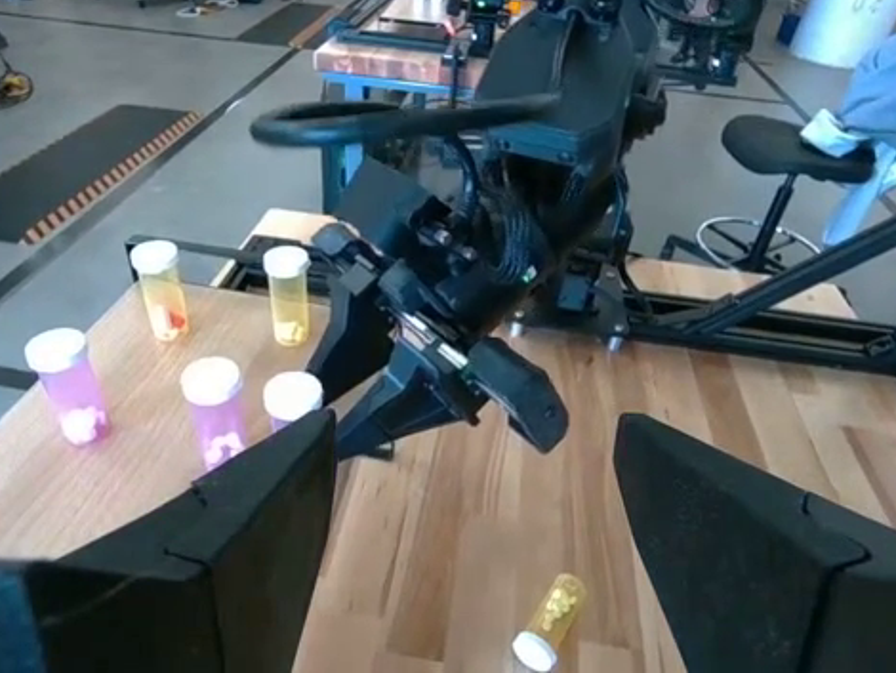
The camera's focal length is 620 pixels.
Query: To put the white cap seen at (210, 380) where the yellow bottle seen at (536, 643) is, should it go right or left in the photo?
1. left 2. right
Result: 2. right
Query: Would the gripper fingertips undershoot the yellow bottle given a forward move of 100 mm?
1. No 2. Yes
Result: 2. Yes
Query: Should the yellow bottle go down or up in the frame in order to reach the white cap seen at (210, 380)?
1. up 2. down
Result: 1. up
